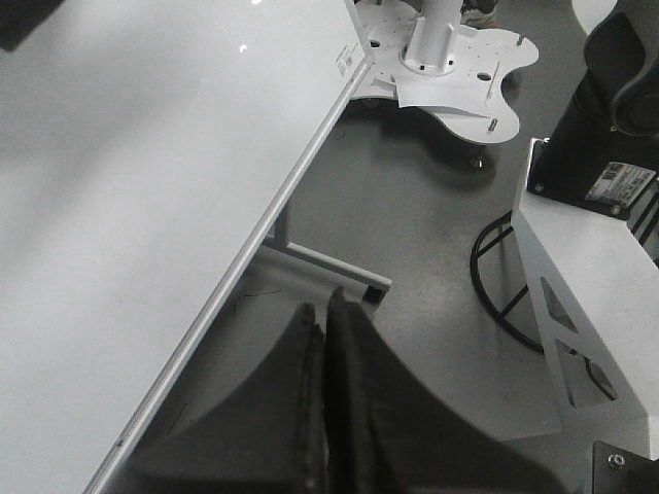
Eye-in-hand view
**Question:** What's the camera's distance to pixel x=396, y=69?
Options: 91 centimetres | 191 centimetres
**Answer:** 191 centimetres

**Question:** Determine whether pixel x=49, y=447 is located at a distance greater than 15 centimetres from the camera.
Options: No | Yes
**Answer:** Yes

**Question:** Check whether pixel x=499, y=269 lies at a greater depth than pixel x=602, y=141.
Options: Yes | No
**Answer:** Yes

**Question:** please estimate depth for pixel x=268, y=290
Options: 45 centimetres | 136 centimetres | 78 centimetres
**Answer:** 136 centimetres

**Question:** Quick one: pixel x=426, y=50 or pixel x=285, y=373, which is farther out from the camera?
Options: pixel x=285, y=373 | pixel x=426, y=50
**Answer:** pixel x=426, y=50

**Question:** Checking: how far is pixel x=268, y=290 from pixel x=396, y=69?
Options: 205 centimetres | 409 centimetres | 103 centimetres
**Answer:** 103 centimetres

